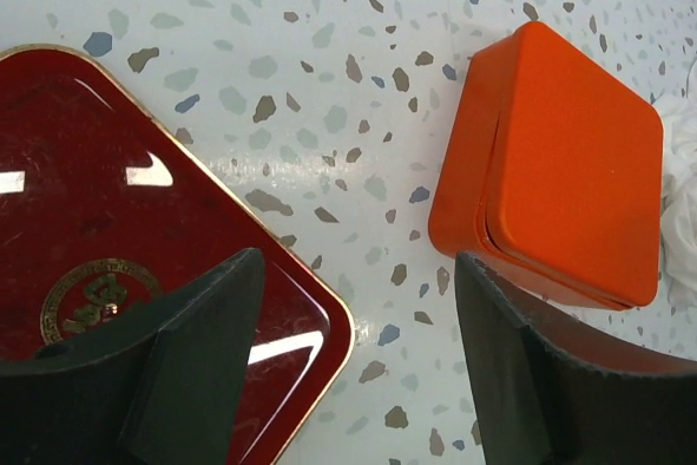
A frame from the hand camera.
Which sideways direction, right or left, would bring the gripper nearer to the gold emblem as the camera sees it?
left

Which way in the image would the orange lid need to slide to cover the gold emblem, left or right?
left

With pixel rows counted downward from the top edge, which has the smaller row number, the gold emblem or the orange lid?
the orange lid

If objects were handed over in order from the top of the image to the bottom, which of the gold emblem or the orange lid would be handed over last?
the gold emblem

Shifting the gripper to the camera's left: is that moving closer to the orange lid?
no

